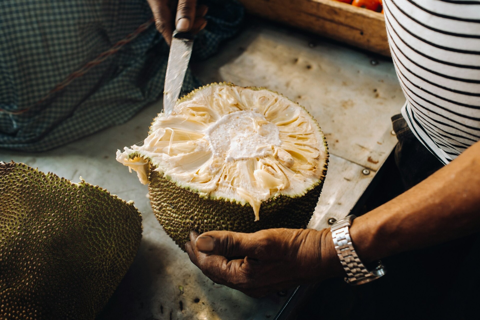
[INFO] closer to camera (the jackfruit half seen at x=232, y=162 vs the wristwatch seen at x=351, y=255): wristwatch
[INFO] the knife seen at x=176, y=68 width (real) (inches): 1.0
[INFO] the jackfruit half seen at x=232, y=162 distance from the knife seen at x=176, y=68 (inches): 5.6
[INFO] the jackfruit half seen at x=232, y=162 end-to-end length (inches): 9.5
